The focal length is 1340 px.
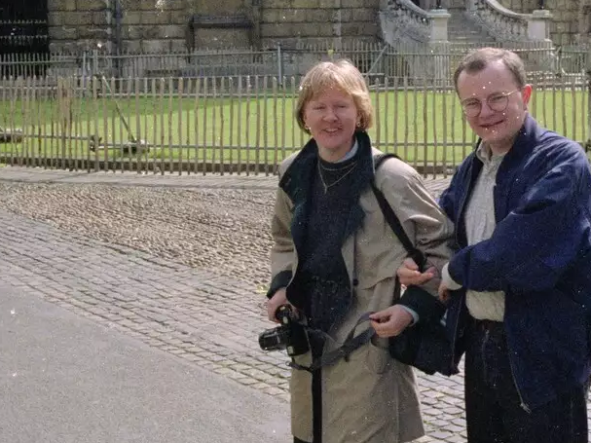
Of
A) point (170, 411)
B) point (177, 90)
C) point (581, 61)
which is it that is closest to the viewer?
point (170, 411)

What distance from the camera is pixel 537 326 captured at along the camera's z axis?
14.0 feet

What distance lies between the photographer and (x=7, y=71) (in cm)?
3475

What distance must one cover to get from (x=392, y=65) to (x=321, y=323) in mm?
28601

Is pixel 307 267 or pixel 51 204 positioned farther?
pixel 51 204

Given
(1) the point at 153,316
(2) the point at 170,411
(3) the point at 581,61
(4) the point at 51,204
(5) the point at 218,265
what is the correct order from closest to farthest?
(2) the point at 170,411
(1) the point at 153,316
(5) the point at 218,265
(4) the point at 51,204
(3) the point at 581,61

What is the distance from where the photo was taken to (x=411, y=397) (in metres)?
4.91

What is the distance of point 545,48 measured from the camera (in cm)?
3274

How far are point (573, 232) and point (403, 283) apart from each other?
655 millimetres

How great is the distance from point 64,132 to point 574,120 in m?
7.33

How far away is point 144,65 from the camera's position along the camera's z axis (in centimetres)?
3341

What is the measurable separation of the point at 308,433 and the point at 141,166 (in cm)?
1417

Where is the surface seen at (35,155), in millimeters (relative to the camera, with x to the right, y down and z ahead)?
(-3880, -989, 20240)

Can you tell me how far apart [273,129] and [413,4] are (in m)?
15.7

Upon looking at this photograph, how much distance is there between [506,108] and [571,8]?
130 feet

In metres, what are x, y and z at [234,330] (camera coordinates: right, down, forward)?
(-0.43, 0.77, 9.46)

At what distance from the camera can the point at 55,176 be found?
18.8 meters

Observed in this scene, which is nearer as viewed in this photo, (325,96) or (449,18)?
(325,96)

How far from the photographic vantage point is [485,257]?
13.9ft

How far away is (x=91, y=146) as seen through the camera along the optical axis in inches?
770

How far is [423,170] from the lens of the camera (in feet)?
59.1

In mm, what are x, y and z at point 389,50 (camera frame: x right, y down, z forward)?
(2462, -4454, 34737)

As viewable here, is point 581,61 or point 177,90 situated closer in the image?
point 177,90
